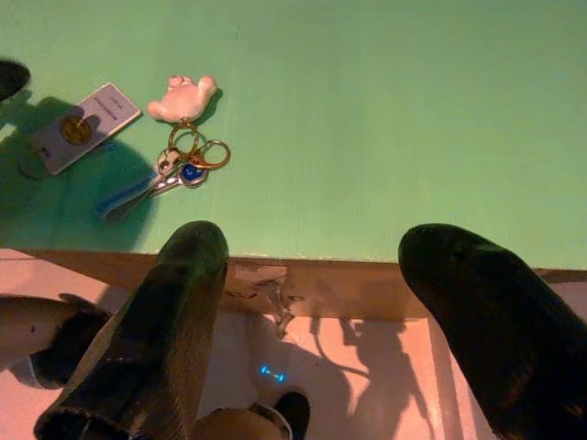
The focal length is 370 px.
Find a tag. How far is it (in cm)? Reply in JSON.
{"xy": [106, 110], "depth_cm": 28.8}
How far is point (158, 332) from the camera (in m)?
0.060
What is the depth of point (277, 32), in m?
0.310
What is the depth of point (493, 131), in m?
0.256
